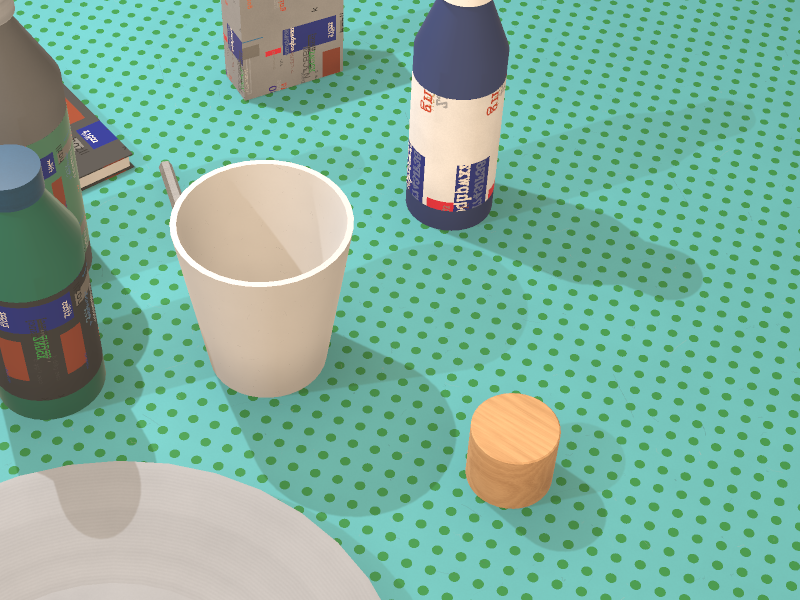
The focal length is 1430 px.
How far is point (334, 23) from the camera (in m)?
0.871
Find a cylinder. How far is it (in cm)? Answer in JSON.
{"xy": [512, 450], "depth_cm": 65.6}
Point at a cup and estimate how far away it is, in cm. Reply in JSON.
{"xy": [264, 244], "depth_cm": 72.9}
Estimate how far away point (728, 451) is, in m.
0.706
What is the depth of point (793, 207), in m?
0.830
